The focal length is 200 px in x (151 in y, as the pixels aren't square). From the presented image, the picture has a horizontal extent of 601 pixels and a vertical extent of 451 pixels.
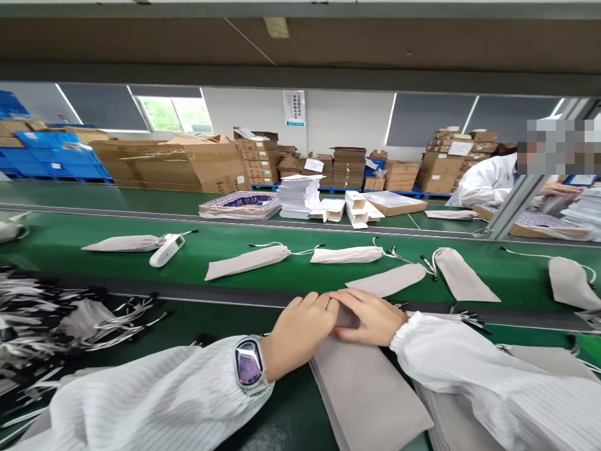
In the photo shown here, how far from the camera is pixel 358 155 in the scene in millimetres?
2848

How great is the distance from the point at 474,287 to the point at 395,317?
9.55 inches

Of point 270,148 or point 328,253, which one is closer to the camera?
point 328,253

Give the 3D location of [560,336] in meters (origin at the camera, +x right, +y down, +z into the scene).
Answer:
(0.401, 0.230, 0.227)

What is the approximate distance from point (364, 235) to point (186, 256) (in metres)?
0.492

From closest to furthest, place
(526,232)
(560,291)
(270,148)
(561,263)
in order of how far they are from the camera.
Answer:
(560,291)
(561,263)
(526,232)
(270,148)

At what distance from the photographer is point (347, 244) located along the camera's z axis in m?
0.542

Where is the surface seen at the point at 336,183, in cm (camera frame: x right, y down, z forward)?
(61.7, -92.9, 322.3)

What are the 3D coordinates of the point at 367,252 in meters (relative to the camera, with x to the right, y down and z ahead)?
(0.159, 0.085, 0.439)

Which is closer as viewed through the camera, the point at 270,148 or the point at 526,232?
the point at 526,232

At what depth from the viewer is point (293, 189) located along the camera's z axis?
2.176 ft

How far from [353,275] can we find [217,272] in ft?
0.949

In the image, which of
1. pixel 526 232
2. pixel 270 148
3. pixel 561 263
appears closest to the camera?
pixel 561 263

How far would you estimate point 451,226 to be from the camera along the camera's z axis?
0.681 metres

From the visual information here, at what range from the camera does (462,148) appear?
2394 millimetres

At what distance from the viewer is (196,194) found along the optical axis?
3.940 feet

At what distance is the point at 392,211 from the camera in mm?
711

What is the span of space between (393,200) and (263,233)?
0.543 m

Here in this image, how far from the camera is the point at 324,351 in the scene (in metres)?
0.251

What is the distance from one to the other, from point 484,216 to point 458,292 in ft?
1.964

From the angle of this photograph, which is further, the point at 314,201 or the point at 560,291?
the point at 314,201

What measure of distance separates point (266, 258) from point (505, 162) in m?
1.124

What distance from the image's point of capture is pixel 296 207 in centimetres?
70.2
